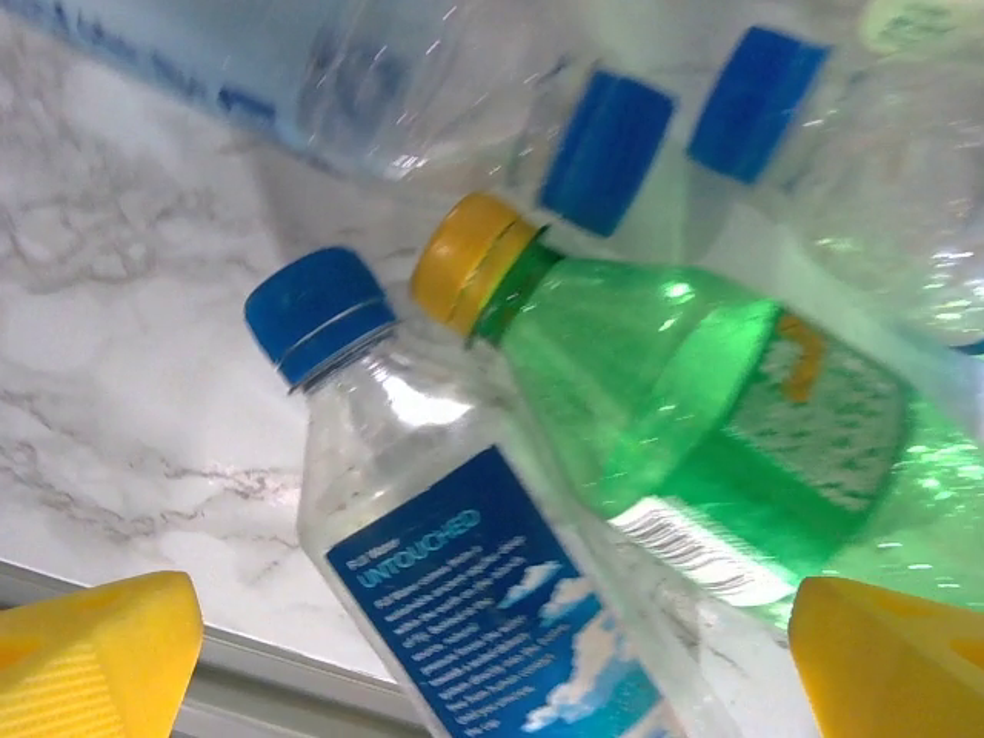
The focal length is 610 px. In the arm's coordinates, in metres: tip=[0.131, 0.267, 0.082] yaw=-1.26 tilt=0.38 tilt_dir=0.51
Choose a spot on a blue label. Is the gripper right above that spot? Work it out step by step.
Blue label: pixel (462, 601)
Spot straight below the gripper: (503, 564)
Error right in the image ≈ -0.008 m
Error up in the image ≈ -0.007 m
Image right, in the arm's axes = (cos(yaw), sin(yaw)) = (cos(-1.26), sin(-1.26)) = (0.306, -0.952)
Image up, in the arm's axes = (-sin(yaw), cos(yaw)) = (0.952, 0.306)
Move = error right × image right + error up × image up = -0.008 × (0.306, -0.952) + (-0.007) × (0.952, 0.306) = (-0.009, 0.005) m
Goal = tip + move = (0.131, 0.267) + (-0.009, 0.005) = (0.122, 0.272) m
Distance to move = √((-0.009)² + 0.005²) = 0.010 m
Lined up (within 0.02 m)? 0.010 < 0.02, so yes
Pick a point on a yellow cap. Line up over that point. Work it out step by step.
Yellow cap: pixel (469, 262)
Spot straight below the gripper: (503, 564)
Error right in the image ≈ -0.008 m
Error up in the image ≈ 0.056 m
Image right, in the arm's axes = (cos(yaw), sin(yaw)) = (cos(-1.26), sin(-1.26)) = (0.306, -0.952)
Image up, in the arm's axes = (-sin(yaw), cos(yaw)) = (0.952, 0.306)
Move = error right × image right + error up × image up = -0.008 × (0.306, -0.952) + 0.056 × (0.952, 0.306) = (0.051, 0.025) m
Goal = tip + move = (0.131, 0.267) + (0.051, 0.025) = (0.182, 0.292) m
Distance to move = √(0.051² + 0.025²) = 0.057 m
Lined up before moving (within 0.02 m)? 0.057 ≥ 0.02, so no
